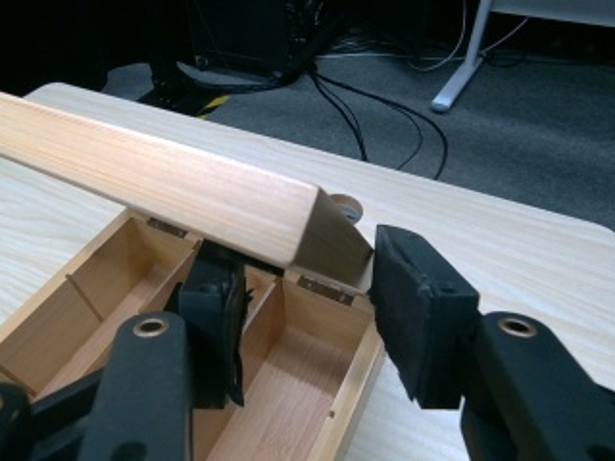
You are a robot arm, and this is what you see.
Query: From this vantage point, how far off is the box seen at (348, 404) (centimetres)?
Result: 22.6 cm
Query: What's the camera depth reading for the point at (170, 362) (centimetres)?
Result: 5.9 cm
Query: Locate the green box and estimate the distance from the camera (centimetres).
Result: Not in view
